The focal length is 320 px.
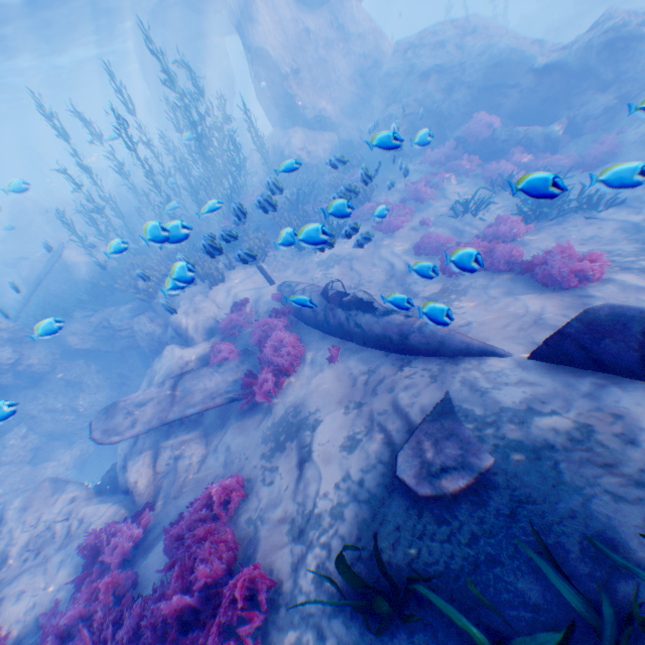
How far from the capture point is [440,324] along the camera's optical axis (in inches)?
199

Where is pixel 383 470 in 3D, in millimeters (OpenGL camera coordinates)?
(835, -2021, -4414)

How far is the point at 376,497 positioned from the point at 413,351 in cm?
311

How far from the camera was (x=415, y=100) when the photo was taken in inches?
648

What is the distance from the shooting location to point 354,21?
19312mm

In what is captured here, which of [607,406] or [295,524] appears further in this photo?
[295,524]

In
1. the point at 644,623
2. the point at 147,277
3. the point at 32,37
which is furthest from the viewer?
the point at 32,37

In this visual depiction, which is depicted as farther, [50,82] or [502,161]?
[50,82]

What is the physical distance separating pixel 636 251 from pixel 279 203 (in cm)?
1405

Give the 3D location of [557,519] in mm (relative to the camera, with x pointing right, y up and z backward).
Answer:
(2233, -1870, -3061)

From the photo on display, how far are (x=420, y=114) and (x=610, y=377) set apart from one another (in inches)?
551

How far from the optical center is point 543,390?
418 cm

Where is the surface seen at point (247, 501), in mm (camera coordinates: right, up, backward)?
(-1253, -2986, -5383)

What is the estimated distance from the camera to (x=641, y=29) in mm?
11320

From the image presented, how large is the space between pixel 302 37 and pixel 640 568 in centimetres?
2435

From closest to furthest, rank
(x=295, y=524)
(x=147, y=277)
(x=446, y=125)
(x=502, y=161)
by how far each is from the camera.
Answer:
(x=295, y=524) → (x=147, y=277) → (x=502, y=161) → (x=446, y=125)

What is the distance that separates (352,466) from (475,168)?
44.6 ft

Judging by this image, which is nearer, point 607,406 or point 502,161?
point 607,406

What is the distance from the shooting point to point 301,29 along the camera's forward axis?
60.1 feet

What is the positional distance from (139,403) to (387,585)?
23.5 feet

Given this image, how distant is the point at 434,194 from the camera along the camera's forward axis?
1342 cm

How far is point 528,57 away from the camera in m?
13.5

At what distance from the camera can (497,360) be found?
507 cm
